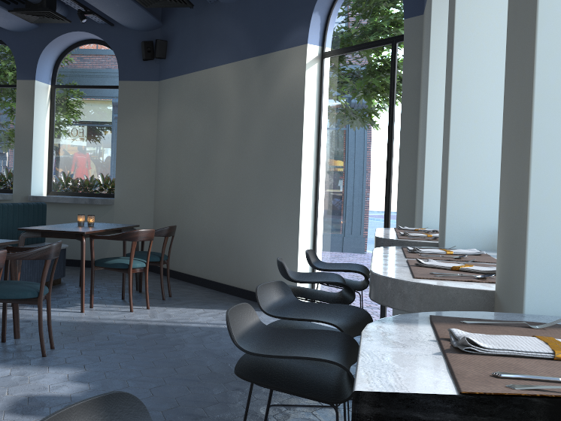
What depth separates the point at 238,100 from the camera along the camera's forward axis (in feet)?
24.9

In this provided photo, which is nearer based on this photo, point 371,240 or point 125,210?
point 371,240

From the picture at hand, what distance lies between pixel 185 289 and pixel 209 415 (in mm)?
4387

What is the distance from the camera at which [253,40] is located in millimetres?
7357

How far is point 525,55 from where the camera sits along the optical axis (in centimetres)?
139

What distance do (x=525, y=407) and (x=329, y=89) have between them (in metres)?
5.86

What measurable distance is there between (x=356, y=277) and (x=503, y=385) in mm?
5547

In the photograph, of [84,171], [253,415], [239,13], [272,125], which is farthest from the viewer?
[84,171]

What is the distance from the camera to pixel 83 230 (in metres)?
6.36

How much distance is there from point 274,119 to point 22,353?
11.7 ft

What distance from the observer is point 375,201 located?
240 inches

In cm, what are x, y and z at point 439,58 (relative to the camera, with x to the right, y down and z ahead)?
(105, -101, 445)

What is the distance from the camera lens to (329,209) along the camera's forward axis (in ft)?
21.7

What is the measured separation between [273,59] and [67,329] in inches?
137

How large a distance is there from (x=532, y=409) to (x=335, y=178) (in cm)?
561

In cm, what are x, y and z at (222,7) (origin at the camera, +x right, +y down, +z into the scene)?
(-70, -243, 791)

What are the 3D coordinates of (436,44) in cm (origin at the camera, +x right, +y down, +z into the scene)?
(103, -110, 445)

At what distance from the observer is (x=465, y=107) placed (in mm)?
2883

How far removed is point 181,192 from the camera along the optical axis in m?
8.66

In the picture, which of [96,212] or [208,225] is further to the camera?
[96,212]

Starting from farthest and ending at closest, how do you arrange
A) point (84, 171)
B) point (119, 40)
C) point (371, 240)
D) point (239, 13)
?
point (84, 171), point (119, 40), point (239, 13), point (371, 240)

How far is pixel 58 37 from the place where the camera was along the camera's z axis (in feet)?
31.2
